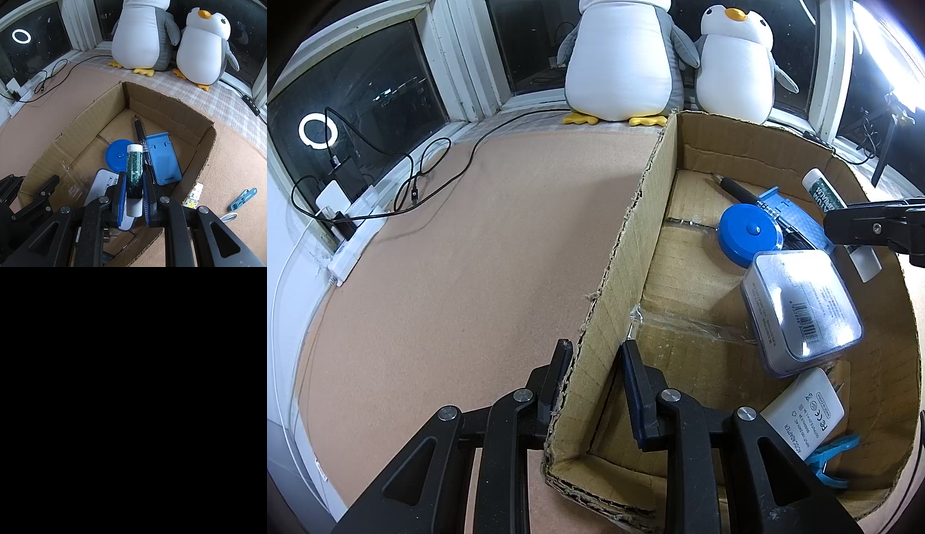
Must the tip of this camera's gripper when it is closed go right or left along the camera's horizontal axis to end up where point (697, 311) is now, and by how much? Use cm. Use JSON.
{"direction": "right", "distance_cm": 5.9}

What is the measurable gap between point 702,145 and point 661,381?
209 millimetres

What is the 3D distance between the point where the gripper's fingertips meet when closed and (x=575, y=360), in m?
0.058

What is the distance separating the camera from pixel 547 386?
0.081m

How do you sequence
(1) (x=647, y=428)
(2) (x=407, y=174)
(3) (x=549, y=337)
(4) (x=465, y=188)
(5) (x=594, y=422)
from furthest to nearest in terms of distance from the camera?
1. (2) (x=407, y=174)
2. (4) (x=465, y=188)
3. (3) (x=549, y=337)
4. (5) (x=594, y=422)
5. (1) (x=647, y=428)

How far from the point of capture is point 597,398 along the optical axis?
0.097 metres

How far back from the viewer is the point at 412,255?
0.213 metres

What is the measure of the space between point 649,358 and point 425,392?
0.153m

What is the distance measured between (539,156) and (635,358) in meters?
0.266

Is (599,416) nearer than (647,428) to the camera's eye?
No

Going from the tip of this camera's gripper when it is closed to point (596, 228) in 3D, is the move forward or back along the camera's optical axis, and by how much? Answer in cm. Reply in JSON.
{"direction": "forward", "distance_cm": 6.2}

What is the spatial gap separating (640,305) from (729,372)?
6.5 centimetres

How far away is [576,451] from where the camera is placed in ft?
0.269

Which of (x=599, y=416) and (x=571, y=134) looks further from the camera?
(x=571, y=134)

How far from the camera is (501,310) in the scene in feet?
0.535

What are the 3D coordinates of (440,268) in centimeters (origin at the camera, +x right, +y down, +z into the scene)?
(-14.0, -1.1, 19.5)

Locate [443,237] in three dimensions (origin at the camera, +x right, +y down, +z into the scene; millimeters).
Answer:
(-155, -44, 218)

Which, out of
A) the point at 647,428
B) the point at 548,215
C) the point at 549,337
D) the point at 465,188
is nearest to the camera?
the point at 647,428

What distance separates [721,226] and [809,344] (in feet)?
0.320

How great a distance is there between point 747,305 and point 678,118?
6.54 inches

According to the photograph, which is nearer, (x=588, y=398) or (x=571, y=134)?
(x=588, y=398)

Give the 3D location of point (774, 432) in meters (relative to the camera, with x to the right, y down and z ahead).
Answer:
(0.055, 0.047, 0.054)

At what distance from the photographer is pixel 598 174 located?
9.27 inches

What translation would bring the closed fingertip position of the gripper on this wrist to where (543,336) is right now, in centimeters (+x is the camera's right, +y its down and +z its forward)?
(-3.3, -0.1, 1.9)

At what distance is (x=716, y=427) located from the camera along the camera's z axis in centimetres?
6.6

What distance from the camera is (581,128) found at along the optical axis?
313 mm

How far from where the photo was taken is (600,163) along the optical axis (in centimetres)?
24.8
